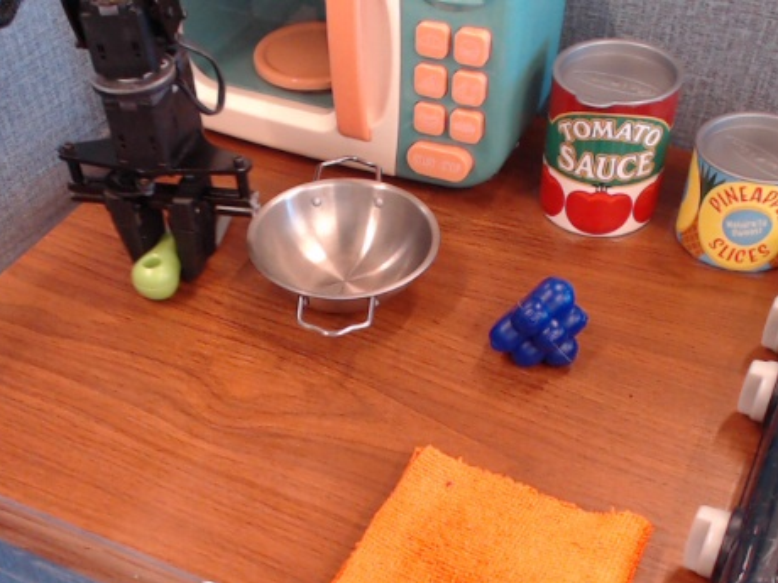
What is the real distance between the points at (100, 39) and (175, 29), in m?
0.035
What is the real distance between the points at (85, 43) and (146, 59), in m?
0.032
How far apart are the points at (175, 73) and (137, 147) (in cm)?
4.1
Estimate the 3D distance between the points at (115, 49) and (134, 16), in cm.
1.9
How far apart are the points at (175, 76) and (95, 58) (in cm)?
3.6
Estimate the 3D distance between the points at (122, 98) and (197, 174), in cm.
5.2
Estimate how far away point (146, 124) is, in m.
0.483
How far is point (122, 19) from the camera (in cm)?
44.8
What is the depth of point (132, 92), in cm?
46.4
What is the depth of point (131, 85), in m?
0.468
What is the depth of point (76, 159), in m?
0.514
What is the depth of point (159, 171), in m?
0.501
